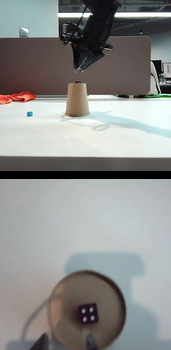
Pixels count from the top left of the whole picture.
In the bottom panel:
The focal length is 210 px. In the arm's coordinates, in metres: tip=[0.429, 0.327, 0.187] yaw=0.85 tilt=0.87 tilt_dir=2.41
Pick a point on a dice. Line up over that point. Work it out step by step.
Dice: at (88, 313)
Spot straight below the gripper: (72, 329)
Offset right in the picture ≈ 0.010 m
Offset up in the picture ≈ 0.010 m
Picture right, in the arm's axes = (cos(yaw), sin(yaw)) = (cos(0.85), sin(0.85)) = (0.660, 0.751)
Picture up, in the arm's axes = (-sin(yaw), cos(yaw)) = (-0.751, 0.660)
Move = offset right × picture right + offset up × picture up = 0.010 × (0.660, 0.751) + 0.010 × (-0.751, 0.660) = (-0.001, 0.014) m
Goal = tip + move = (0.429, 0.327) + (-0.001, 0.014) = (0.428, 0.341) m
Length of the move = √((-0.001)² + 0.014²) = 0.014 m
Lined up before the move (within 0.02 m)? 0.014 < 0.02, so yes
